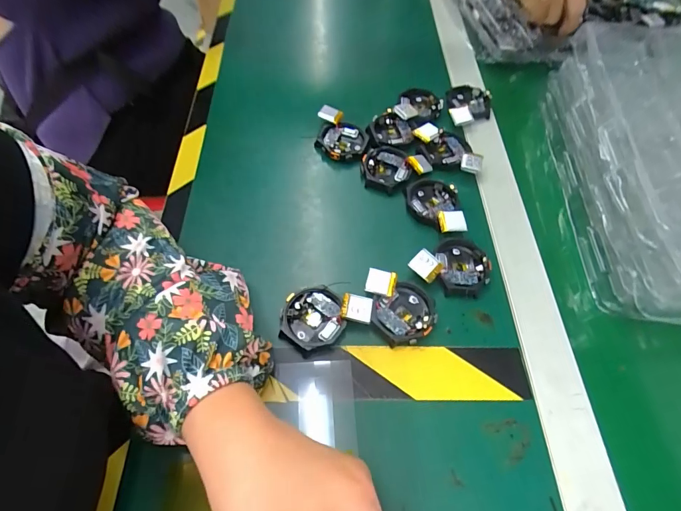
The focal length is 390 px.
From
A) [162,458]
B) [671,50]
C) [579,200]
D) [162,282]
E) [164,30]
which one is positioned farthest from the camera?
[164,30]

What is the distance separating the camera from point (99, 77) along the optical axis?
55.5 cm

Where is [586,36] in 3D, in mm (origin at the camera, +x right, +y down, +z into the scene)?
(282, -252, 446)

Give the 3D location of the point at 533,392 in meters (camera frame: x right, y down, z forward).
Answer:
(0.144, 0.102, 0.288)

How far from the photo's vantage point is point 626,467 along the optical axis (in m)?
0.527

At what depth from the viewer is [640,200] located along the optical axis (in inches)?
11.92

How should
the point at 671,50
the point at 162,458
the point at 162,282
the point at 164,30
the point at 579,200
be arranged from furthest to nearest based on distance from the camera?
the point at 164,30 > the point at 671,50 > the point at 579,200 > the point at 162,458 > the point at 162,282

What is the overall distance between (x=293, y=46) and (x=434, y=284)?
0.532 meters

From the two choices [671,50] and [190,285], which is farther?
[671,50]

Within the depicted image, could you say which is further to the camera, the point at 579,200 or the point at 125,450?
the point at 579,200

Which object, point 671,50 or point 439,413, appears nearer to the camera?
point 439,413

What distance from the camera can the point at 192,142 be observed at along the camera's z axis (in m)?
0.448

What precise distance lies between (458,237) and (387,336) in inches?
4.69

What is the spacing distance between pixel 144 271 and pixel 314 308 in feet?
0.415

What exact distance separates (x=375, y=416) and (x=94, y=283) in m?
0.205

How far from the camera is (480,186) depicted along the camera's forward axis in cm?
39.4

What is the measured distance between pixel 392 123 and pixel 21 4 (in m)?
0.471

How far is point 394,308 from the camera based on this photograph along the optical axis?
315 mm

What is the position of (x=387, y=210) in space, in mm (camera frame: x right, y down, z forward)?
(46, -44, 376)

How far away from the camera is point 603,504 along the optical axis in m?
0.253

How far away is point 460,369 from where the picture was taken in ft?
0.971

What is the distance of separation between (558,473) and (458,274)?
0.509ft

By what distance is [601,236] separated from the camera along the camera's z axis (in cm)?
35.4
